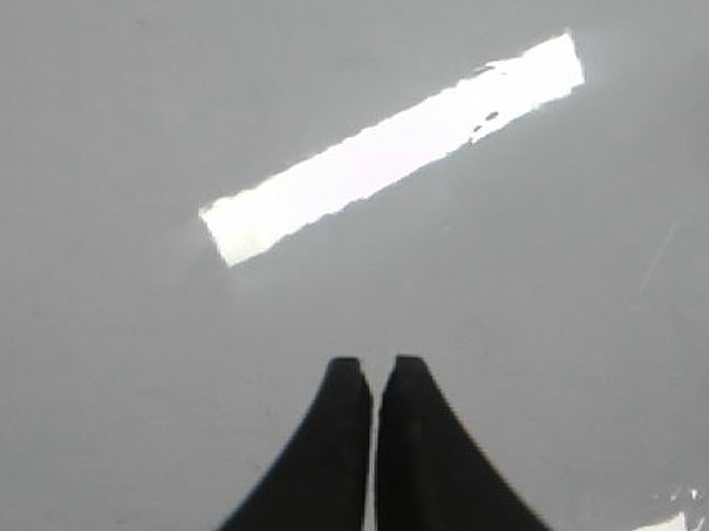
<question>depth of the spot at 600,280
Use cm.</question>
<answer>31 cm</answer>
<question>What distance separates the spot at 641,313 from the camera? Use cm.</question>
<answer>30 cm</answer>
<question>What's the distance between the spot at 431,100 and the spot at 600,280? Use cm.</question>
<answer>10 cm</answer>
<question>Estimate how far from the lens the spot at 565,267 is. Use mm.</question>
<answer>310 mm</answer>
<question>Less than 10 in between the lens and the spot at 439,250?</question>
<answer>nope</answer>
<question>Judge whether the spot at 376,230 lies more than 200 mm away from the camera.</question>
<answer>yep</answer>
